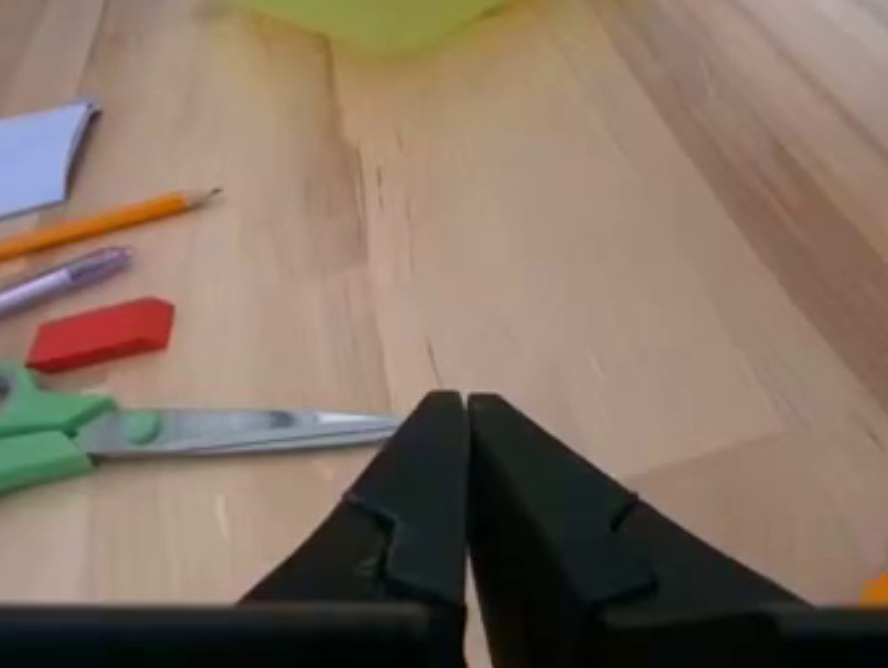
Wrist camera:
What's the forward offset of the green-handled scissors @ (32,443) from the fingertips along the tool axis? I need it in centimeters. 12.7 cm.
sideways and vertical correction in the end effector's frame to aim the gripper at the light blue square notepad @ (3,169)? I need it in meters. 0.199 m to the left / 0.036 m down.
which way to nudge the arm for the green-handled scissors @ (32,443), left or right Left.
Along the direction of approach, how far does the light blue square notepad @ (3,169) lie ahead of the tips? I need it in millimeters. 288 mm.
